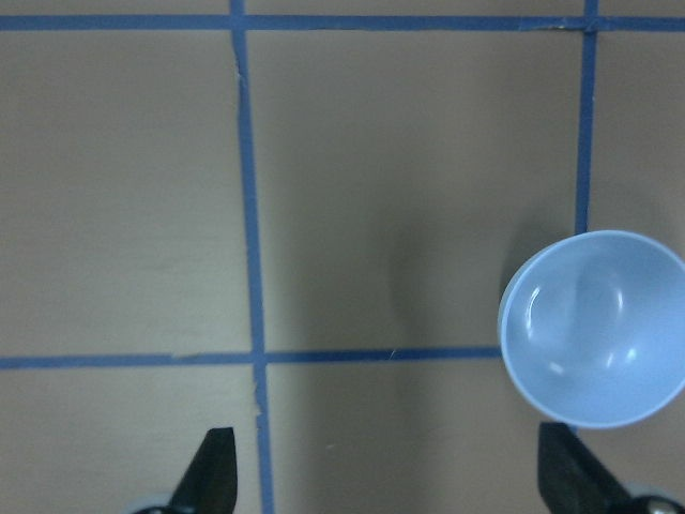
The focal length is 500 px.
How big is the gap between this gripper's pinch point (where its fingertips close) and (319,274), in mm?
212

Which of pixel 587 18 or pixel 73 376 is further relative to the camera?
pixel 73 376

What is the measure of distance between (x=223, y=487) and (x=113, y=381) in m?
0.278

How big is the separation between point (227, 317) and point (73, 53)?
21.1 cm

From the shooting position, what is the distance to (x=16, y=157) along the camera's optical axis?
0.346m

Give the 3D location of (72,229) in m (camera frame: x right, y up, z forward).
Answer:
(-0.195, 0.021, 0.355)

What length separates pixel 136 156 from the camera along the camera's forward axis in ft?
1.146

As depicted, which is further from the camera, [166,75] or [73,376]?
[73,376]

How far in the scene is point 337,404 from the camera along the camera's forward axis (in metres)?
0.379

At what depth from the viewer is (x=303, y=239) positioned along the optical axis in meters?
0.361

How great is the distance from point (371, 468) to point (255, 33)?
332 millimetres

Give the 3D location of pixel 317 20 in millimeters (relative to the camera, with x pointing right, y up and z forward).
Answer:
(-19, 164, 341)

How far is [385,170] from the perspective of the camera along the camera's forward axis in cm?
35.7

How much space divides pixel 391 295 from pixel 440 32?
188 millimetres

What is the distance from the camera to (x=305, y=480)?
38.7 centimetres

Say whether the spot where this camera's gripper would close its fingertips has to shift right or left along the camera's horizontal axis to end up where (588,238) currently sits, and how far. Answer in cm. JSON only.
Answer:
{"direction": "right", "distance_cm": 14.0}

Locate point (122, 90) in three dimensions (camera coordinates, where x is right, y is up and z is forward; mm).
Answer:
(-154, 117, 343)

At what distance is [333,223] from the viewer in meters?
0.361

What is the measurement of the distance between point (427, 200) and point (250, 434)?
22.1cm

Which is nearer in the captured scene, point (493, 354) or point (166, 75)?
point (166, 75)

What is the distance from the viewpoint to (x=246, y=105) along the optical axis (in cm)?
34.7

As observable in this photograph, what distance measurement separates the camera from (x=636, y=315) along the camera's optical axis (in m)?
0.359

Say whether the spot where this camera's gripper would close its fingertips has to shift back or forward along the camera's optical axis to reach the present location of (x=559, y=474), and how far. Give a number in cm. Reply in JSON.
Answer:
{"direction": "back", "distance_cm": 3.0}

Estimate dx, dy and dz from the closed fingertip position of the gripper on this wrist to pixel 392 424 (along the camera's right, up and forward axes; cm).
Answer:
(2.4, -7.0, 22.3)

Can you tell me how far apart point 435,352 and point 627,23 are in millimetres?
273
